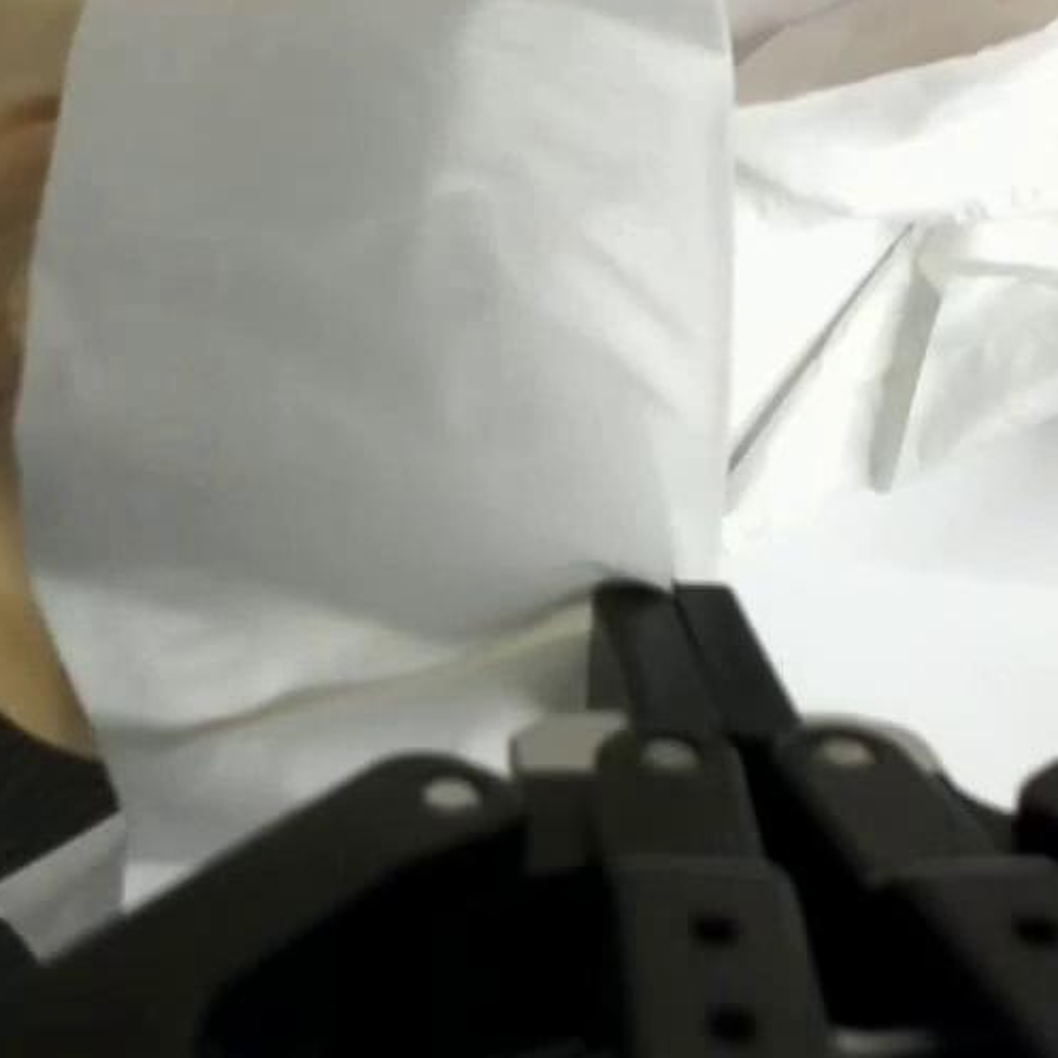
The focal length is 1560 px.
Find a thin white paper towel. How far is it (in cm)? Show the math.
Position in the image: (369, 409)
Edge pixels: (18, 451), (727, 326)
Apparent span = sqrt((727 - 18)^2 + (451 - 326)^2) = 720 px
Actual span: about 7.8 cm
Distance from the camera = focal length * actual span / apparent span = 1560 * 7.8 / 720 = 16.9 cm
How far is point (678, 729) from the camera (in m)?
0.132
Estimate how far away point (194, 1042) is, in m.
0.094
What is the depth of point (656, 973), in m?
0.093
